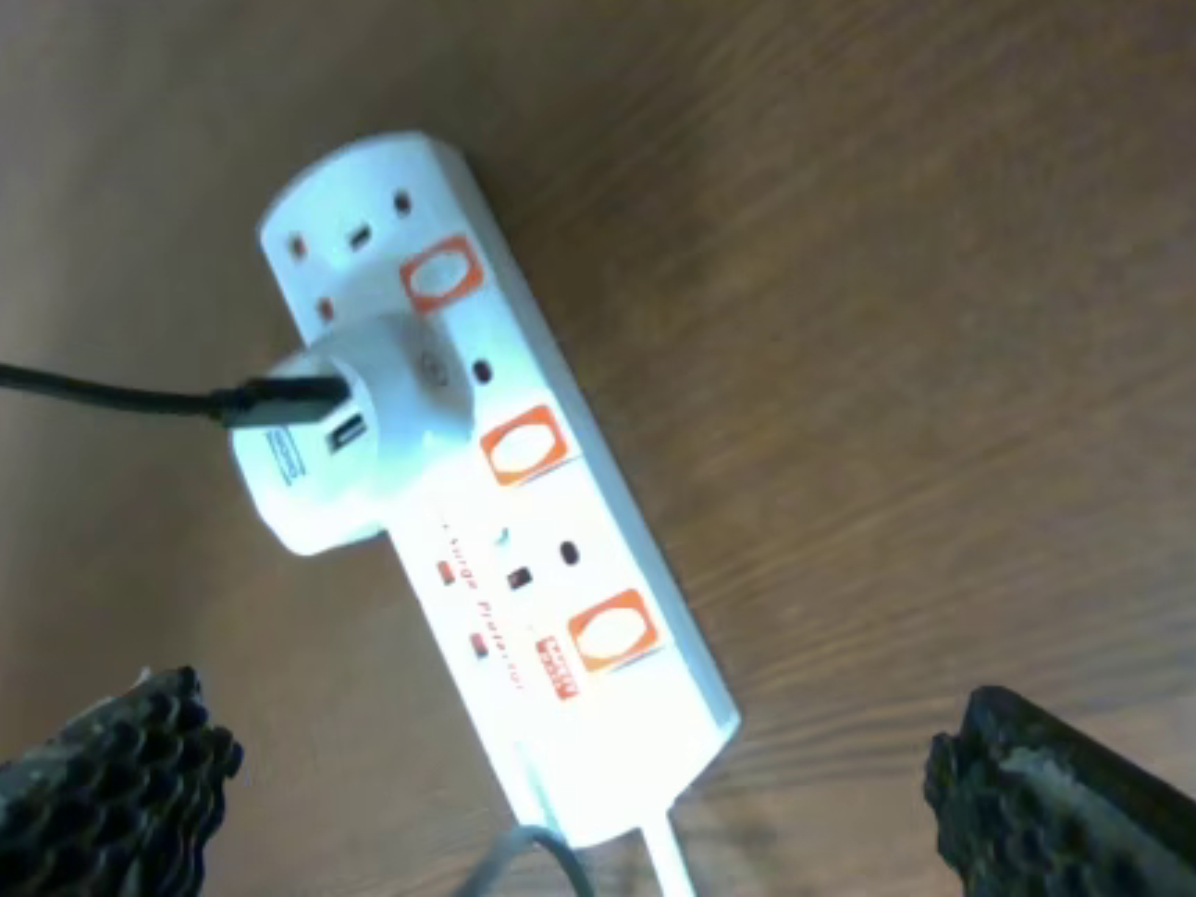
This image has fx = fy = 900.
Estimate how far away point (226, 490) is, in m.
0.330
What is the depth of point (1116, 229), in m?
0.202
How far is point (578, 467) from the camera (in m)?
0.241
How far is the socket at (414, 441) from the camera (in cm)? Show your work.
True size ≈ 21.1 cm
Opposite edges: (286, 189), (615, 838)
Size in pixels = √((615 − 286)² + (838 − 189)²) = 728 px
Distance from the camera = focal length × true size ÷ size in pixels = 900 × 21.1 ÷ 728 = 26.1 cm
